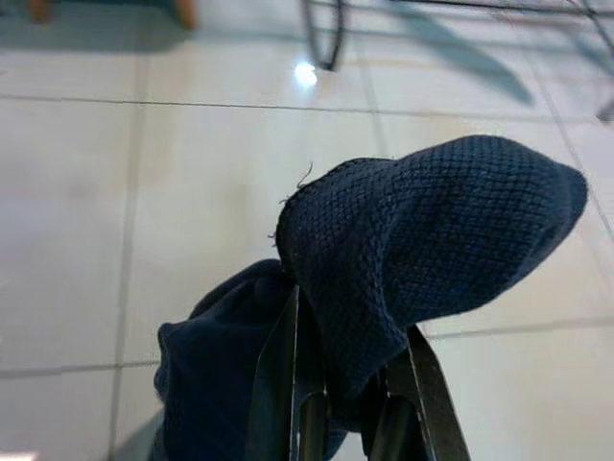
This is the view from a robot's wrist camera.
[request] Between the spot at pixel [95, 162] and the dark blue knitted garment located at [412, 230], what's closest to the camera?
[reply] The dark blue knitted garment located at [412, 230].
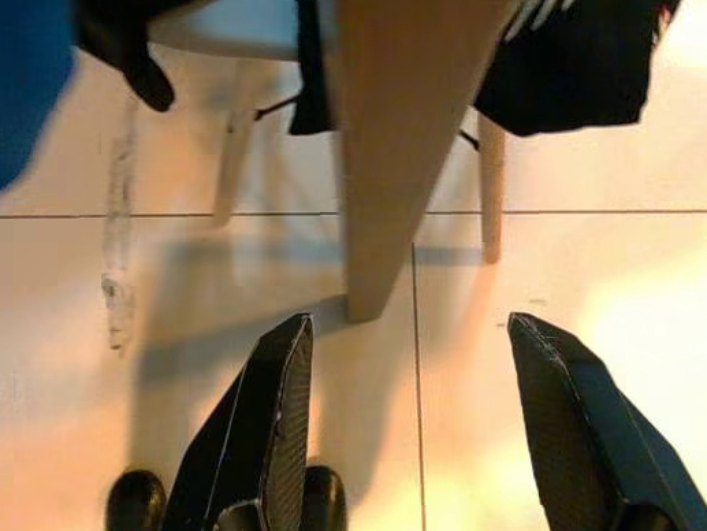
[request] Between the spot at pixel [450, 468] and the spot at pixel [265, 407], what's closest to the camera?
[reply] The spot at pixel [265, 407].
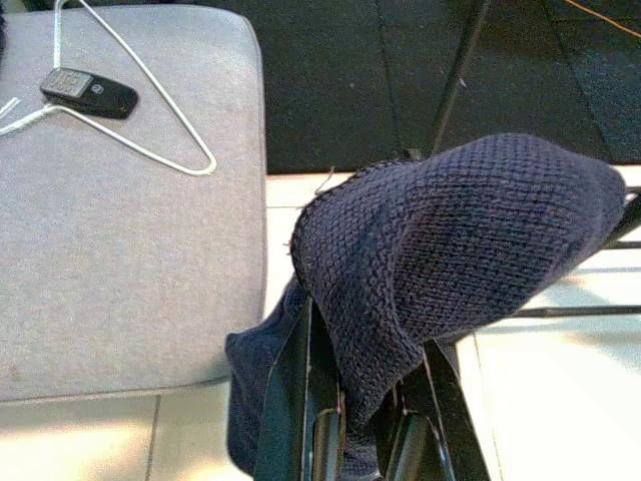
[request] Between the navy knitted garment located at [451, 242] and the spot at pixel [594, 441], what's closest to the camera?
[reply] The navy knitted garment located at [451, 242].
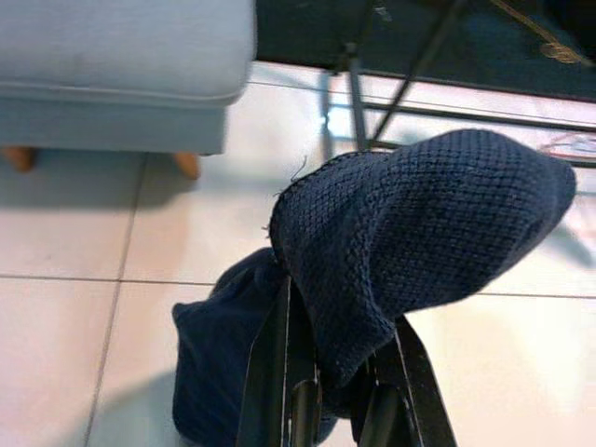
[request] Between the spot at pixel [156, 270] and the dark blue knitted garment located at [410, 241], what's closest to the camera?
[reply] The dark blue knitted garment located at [410, 241].
